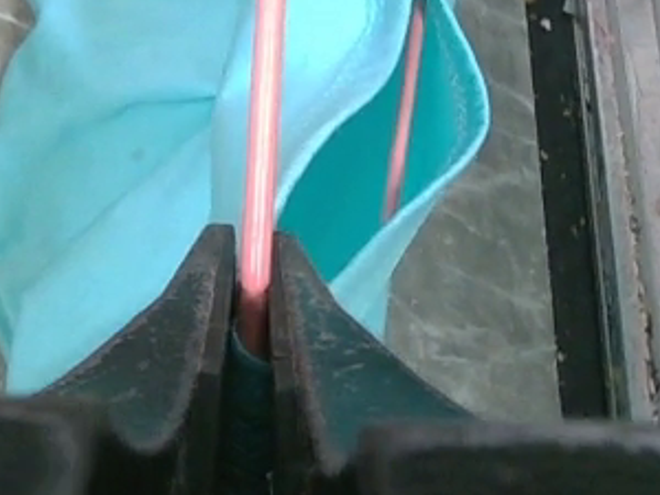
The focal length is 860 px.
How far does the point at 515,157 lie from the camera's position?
0.47 meters

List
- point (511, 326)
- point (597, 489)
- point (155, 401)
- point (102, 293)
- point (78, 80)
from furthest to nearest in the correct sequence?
point (511, 326) > point (78, 80) > point (102, 293) > point (155, 401) > point (597, 489)

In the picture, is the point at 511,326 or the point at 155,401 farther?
the point at 511,326

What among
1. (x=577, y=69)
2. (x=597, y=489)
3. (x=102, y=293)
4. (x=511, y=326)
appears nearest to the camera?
(x=597, y=489)

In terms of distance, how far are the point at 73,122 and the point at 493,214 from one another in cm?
22.1

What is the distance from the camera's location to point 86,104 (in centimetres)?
40.3

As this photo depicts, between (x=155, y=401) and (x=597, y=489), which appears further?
(x=155, y=401)

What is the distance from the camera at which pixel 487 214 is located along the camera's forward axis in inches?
18.14

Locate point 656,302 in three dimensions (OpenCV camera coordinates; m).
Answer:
(0.167, 0.027, 0.461)

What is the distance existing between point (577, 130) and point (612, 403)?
153 mm

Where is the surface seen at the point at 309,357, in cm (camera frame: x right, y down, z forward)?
(-0.2, 1.1, 9.2)

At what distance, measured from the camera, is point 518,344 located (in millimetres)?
444

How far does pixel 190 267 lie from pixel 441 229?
1.124 ft

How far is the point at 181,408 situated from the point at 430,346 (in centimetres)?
36.8

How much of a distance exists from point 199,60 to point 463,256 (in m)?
0.17

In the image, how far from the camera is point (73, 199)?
1.324ft

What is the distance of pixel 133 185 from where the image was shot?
15.64 inches

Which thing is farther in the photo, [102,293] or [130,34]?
[130,34]

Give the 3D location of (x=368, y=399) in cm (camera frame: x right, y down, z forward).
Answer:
(0.3, 1.4, 8.2)

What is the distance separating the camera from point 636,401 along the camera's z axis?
0.45 metres

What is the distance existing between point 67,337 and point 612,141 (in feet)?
1.02

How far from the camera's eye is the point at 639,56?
1.641ft

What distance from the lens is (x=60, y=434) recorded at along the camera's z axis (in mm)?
35
